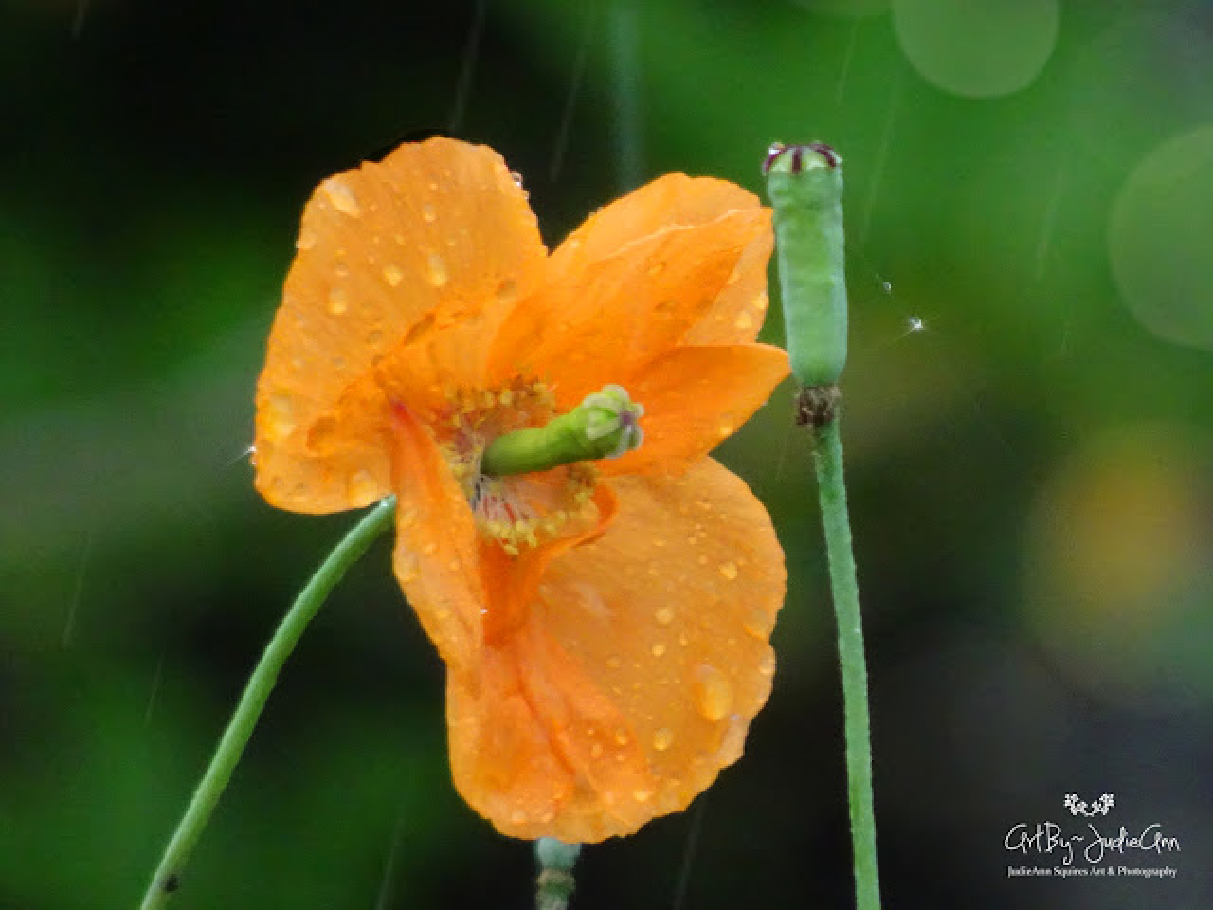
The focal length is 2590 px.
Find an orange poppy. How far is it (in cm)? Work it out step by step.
Pixel: (569, 548)
Endpoints: (433, 139), (666, 810)
Span in the image = √((666 - 433)² + (810 - 139)²) = 710 px
Actual span ≈ 5.1 cm
Depth = focal length × actual span / span in the image = 2590 × 5.1 / 710 = 18.6 cm
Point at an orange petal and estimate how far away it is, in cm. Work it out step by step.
Pixel: (626, 664)
Endpoints: (501, 827), (755, 501)
Span in the image = √((755 - 501)² + (827 - 501)²) = 413 px
Actual span ≈ 3.0 cm
Depth = focal length × actual span / span in the image = 2590 × 3.0 / 413 = 18.8 cm
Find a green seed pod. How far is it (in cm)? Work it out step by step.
Pixel: (810, 258)
Endpoints: (800, 146), (821, 383)
Span in the image = √((821 - 800)² + (383 - 146)²) = 238 px
Actual span ≈ 1.5 cm
Depth = focal length × actual span / span in the image = 2590 × 1.5 / 238 = 16.3 cm
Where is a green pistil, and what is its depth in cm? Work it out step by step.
Pixel: (571, 436)
Endpoints: (480, 467), (643, 412)
Span in the image = √((643 - 480)² + (467 - 412)²) = 172 px
Actual span ≈ 1.2 cm
Depth = focal length × actual span / span in the image = 2590 × 1.2 / 172 = 18.1 cm
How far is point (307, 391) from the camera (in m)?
0.170
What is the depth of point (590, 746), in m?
0.183
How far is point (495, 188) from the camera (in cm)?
17.9
